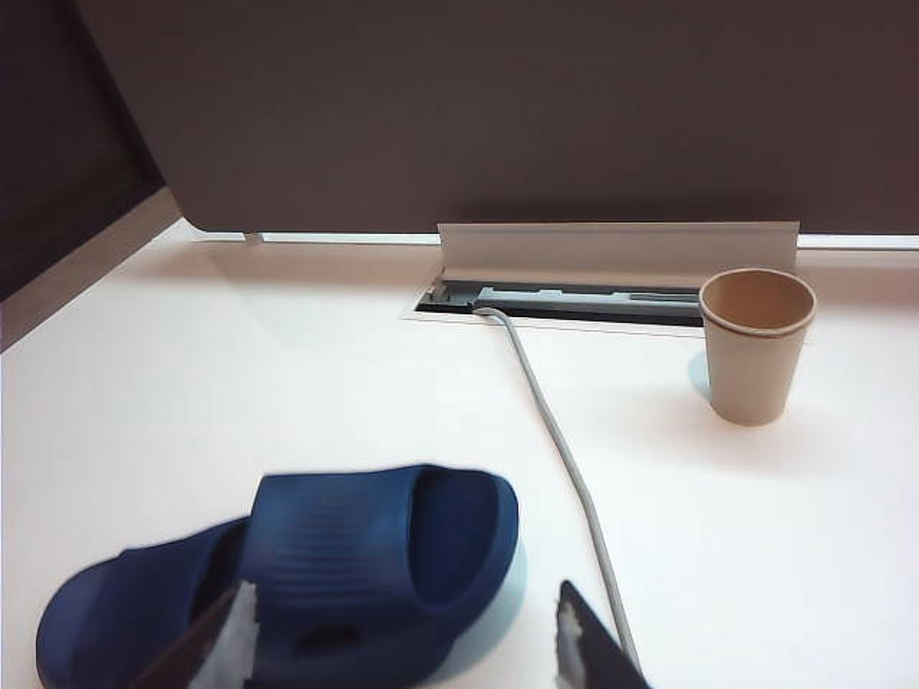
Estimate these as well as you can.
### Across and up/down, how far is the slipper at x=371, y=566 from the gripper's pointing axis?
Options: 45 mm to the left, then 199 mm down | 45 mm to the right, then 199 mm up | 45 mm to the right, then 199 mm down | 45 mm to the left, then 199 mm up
45 mm to the left, then 199 mm down

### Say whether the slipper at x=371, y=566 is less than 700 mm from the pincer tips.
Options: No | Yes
Yes

